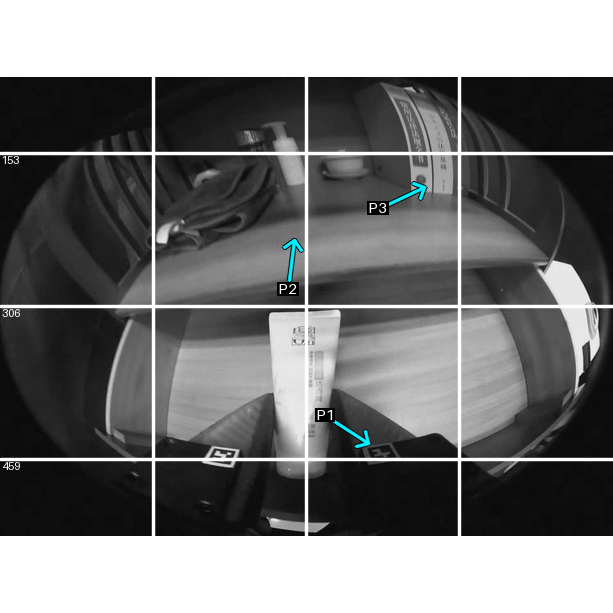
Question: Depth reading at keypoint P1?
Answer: 6.9 cm

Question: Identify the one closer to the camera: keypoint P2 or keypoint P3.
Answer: Keypoint P2

